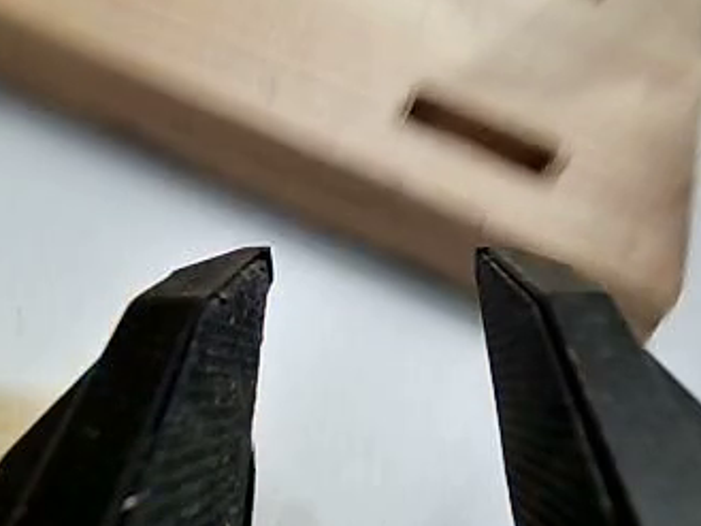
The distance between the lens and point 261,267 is 97 millimeters.
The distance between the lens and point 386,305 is 147 millimeters.
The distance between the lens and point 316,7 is 167 millimeters.
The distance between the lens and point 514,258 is 88 millimeters.
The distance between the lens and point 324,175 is 144 millimeters.
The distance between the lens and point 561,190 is 147 millimeters.
